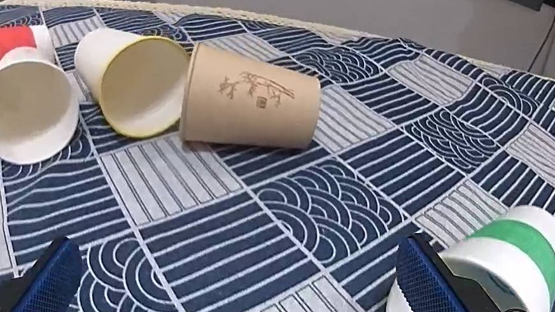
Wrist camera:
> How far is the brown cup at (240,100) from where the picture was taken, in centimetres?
24.0 centimetres
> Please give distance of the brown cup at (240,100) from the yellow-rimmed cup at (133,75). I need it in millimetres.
79 millimetres
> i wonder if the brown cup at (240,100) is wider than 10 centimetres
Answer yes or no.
no
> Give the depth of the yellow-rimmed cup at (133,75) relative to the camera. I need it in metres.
0.262 metres
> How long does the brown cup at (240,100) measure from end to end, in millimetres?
85 millimetres
